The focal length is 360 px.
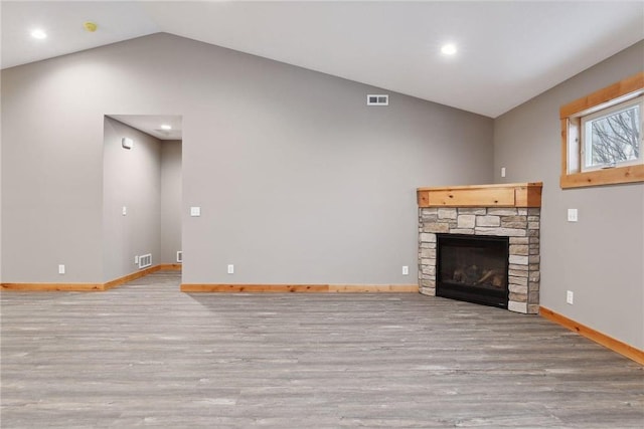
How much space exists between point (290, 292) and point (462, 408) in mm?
3240

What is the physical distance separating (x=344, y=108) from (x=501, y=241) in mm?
2772

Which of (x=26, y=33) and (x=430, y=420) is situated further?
(x=26, y=33)

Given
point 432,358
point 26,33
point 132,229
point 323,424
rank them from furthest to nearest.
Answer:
1. point 132,229
2. point 26,33
3. point 432,358
4. point 323,424

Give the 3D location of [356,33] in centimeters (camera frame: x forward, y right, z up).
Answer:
(389, 38, 196)

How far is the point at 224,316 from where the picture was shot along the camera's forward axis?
3896mm

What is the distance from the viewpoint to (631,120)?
307cm

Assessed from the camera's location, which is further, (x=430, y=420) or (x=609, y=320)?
(x=609, y=320)

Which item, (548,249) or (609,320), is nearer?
(609,320)

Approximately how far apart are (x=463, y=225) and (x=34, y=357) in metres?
4.63

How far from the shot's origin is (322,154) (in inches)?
206

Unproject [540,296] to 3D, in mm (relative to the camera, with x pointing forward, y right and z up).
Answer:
(4094, 2490, -939)

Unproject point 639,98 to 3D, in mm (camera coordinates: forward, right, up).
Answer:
(2943, 2597, 947)

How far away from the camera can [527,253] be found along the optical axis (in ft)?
13.6

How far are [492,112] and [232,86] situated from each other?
371 centimetres

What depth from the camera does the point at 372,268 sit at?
205 inches

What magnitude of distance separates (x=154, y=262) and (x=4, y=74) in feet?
11.9

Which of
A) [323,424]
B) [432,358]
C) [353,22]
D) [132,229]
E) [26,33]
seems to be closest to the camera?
[323,424]

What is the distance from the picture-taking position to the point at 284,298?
187 inches

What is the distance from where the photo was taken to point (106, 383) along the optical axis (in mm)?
2408

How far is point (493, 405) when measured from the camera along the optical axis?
2.16 meters

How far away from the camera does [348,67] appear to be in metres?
4.78

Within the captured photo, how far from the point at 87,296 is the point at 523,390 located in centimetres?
506
